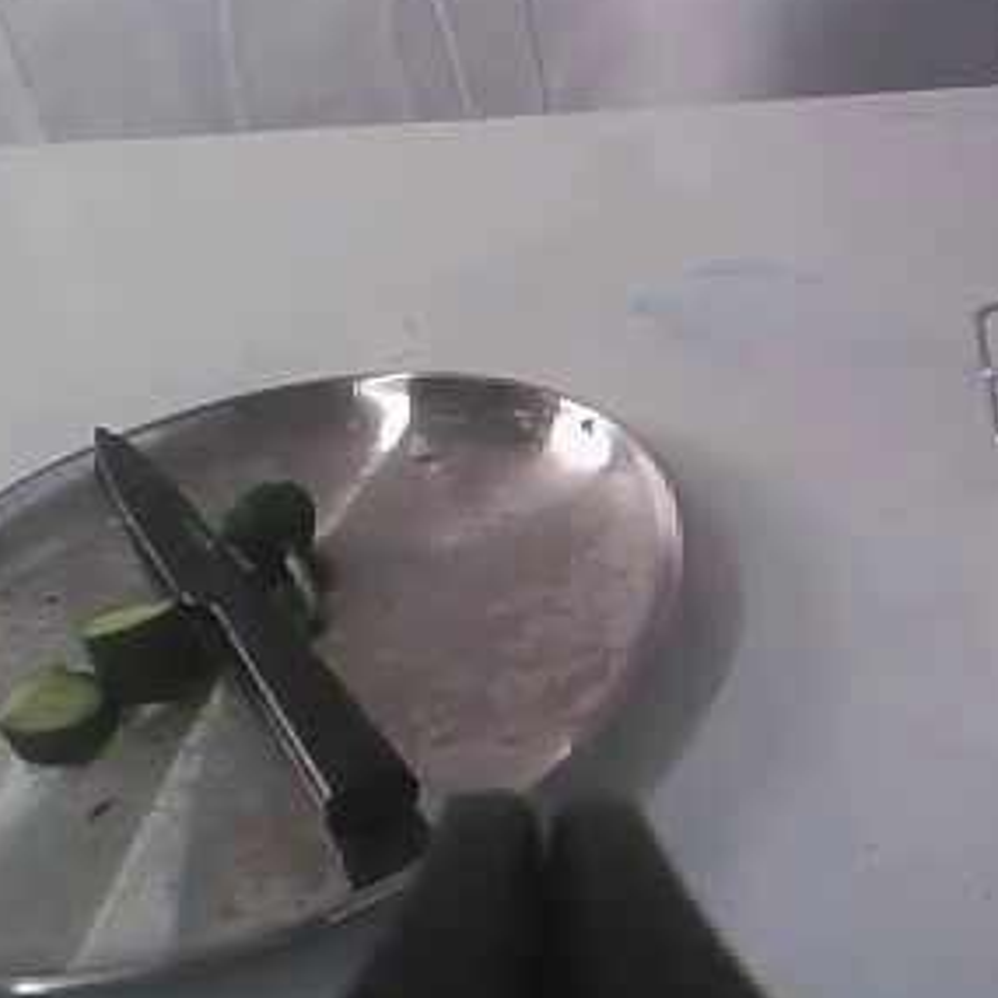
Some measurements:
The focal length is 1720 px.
In this picture, how far from the camera is the plate seen at x=495, y=520?
20.7 inches
Give an estimate of the distance between the vegetable seen at x=61, y=719 and the plate seen at x=495, y=520.
5.5 inches
Which one is more in the foreground, the handle seen at x=355, y=772 or the vegetable seen at x=61, y=719?
the handle
